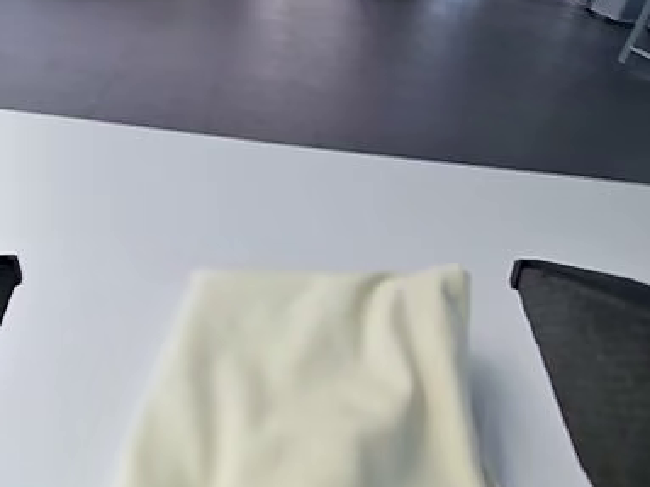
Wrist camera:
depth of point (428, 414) Approx. 22.7 cm
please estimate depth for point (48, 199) Approx. 31.5 cm
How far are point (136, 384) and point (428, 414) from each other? Approx. 12.7 cm
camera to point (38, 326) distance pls Approx. 23.2 cm
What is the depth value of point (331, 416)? Approx. 22.4 cm
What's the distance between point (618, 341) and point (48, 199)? Approx. 32.6 cm
